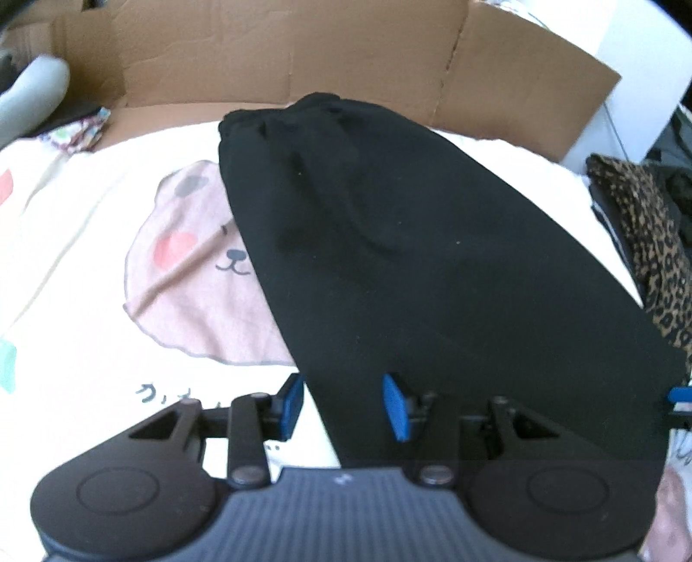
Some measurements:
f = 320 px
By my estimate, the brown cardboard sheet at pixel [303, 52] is 13 inches from the camera.
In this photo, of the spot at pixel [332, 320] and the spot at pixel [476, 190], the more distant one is the spot at pixel [476, 190].
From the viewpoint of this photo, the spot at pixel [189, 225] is 10 inches away.
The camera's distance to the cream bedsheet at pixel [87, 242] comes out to 9 inches.
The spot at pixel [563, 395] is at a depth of 7 inches.
